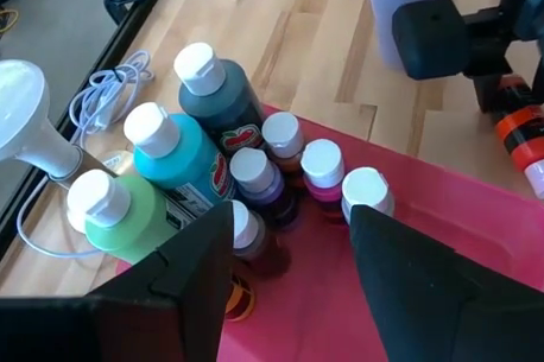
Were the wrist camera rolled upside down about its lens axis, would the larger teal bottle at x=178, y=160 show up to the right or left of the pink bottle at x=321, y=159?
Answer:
Right
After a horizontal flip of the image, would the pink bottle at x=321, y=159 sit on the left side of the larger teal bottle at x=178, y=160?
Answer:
Yes
